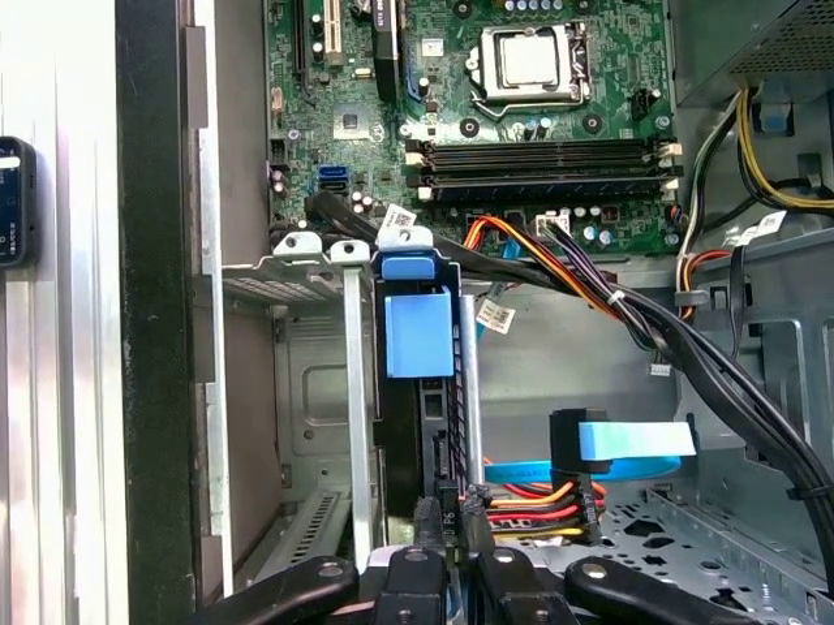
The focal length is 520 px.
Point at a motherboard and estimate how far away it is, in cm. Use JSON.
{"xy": [523, 111], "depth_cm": 31.0}
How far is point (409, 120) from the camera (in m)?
0.308
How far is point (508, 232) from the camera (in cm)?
26.5
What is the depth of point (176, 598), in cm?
14.0
